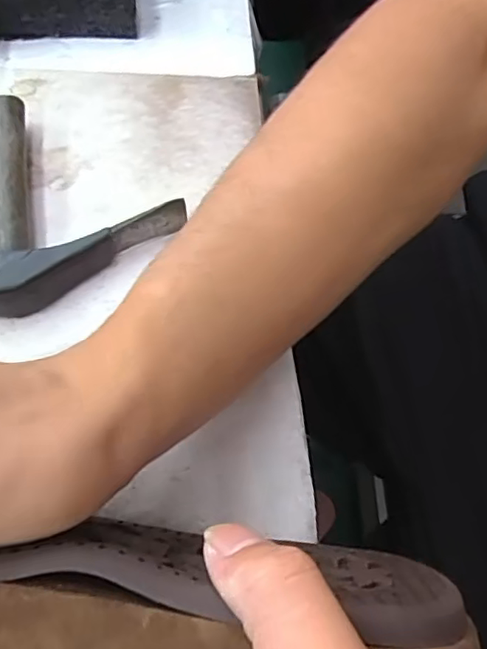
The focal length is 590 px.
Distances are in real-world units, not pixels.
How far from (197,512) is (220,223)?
120mm

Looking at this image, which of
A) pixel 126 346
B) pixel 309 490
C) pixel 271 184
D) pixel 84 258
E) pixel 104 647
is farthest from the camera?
pixel 84 258

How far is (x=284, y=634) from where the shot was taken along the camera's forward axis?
13.9 cm

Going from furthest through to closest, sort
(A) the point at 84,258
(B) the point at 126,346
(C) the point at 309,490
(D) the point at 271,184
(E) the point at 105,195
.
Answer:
(E) the point at 105,195 > (A) the point at 84,258 > (C) the point at 309,490 > (D) the point at 271,184 > (B) the point at 126,346

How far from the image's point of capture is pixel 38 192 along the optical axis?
325mm

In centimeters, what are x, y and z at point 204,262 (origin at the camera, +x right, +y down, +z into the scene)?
(-1.4, -2.2, 21.1)

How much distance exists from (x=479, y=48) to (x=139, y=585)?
0.246 meters

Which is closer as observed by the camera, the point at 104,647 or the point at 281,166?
the point at 104,647

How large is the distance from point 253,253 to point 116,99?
0.197 metres

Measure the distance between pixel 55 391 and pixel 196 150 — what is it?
0.211 meters

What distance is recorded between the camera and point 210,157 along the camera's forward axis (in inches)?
13.41

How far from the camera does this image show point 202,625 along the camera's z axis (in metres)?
0.158

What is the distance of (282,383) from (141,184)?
0.459ft

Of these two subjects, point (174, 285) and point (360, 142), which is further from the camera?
point (360, 142)

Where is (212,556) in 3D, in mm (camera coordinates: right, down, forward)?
(-9, 66, 165)

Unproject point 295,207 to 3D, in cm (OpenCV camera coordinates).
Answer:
(1.9, -4.4, 22.7)

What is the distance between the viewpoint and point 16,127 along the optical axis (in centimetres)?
31.6

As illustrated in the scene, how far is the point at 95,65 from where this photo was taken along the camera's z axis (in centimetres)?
38.0

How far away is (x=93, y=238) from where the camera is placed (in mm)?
284

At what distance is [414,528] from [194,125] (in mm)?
325

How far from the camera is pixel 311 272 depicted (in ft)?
0.762

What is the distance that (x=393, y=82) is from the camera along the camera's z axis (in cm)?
24.2

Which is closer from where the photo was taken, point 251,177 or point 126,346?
point 126,346
